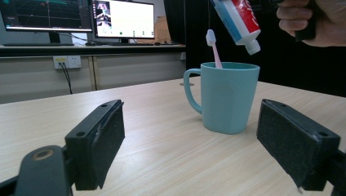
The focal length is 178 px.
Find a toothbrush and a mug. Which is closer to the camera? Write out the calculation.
Toothbrush: pixel (211, 37), depth ≈ 32.1 cm
Mug: pixel (226, 98), depth ≈ 25.0 cm
Compare the depths: 25.0 < 32.1
Closer to the camera: mug
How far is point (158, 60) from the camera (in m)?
1.682
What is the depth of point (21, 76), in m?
1.098
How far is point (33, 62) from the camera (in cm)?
111.8
